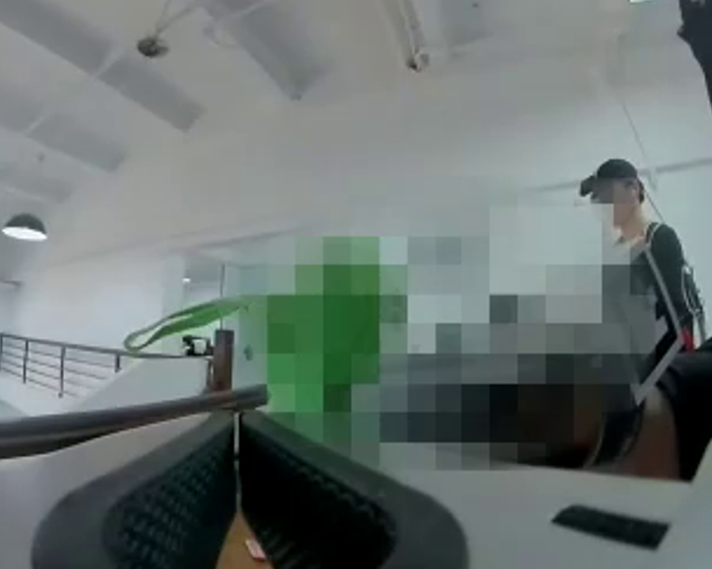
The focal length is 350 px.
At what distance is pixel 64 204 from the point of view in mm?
4019

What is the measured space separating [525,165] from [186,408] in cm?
275.2

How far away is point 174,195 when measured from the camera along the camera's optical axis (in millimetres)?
3469

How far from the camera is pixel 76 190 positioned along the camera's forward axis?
12.985ft

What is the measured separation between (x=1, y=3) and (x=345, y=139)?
3.140m

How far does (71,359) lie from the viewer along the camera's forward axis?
12.442 ft

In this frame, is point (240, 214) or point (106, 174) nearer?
point (240, 214)

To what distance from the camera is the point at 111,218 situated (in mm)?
3717

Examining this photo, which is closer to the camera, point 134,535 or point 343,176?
point 134,535

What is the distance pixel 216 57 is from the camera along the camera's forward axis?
2.542 m

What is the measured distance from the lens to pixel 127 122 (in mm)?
3085

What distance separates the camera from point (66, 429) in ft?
1.817

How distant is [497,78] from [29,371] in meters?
6.957

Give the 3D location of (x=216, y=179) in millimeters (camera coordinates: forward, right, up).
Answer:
(3340, -1394, 1093)

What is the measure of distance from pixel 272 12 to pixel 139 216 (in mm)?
2751

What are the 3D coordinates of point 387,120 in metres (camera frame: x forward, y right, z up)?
(2.937, 0.325, 1.381)

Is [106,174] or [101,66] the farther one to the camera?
[106,174]
